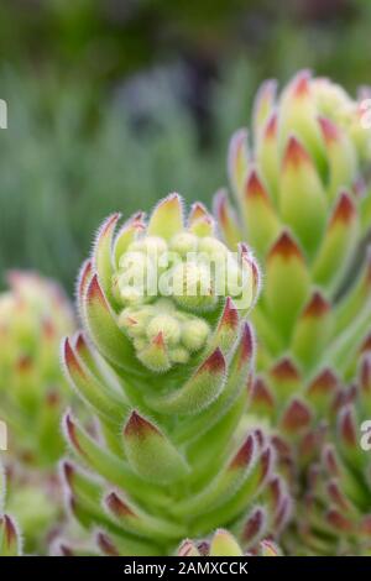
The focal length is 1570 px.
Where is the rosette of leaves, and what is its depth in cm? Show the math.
Location: (166, 390)
Edges: (156, 207), (173, 550)
Apparent size = √((173 - 156)² + (550 - 207)²) = 343 px
Physical size ≈ 8.0 cm
Depth = focal length · physical size / apparent size = 1570 · 8.0 / 343 = 36.6 cm
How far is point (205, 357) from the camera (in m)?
0.347
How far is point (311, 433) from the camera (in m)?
0.434
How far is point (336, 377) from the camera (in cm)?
43.1
